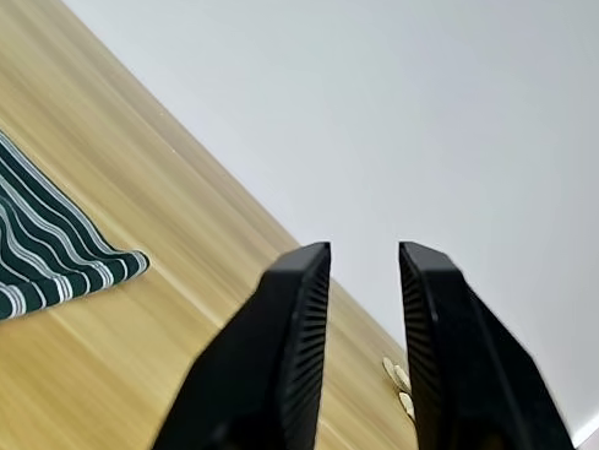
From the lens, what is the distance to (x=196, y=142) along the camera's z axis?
0.666m

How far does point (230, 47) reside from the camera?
0.632 m

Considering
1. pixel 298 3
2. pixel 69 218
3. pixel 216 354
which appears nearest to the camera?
pixel 216 354

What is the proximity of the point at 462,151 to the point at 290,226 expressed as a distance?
34.2cm

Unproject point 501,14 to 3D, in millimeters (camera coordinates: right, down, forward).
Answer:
(336, -350, 595)

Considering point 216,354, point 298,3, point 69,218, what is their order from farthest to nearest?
point 298,3 > point 69,218 > point 216,354

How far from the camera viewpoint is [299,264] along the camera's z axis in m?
0.077

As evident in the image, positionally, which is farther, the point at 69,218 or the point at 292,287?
the point at 69,218

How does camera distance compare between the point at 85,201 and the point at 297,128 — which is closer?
the point at 85,201

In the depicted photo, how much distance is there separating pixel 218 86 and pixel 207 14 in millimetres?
111

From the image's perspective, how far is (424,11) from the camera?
1.971 feet

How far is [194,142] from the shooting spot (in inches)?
25.79

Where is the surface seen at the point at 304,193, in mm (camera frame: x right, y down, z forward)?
(10, -59, 687)

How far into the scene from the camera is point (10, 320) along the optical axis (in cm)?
20.3

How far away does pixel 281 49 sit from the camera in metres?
0.629

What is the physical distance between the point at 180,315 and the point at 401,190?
486 millimetres

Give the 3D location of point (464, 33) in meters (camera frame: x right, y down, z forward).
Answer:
(0.278, -0.321, 0.606)

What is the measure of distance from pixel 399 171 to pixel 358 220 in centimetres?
11.8

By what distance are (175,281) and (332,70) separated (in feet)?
1.514

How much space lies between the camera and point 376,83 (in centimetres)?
63.3

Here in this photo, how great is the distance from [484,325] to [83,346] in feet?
0.754

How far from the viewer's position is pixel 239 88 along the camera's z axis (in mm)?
648
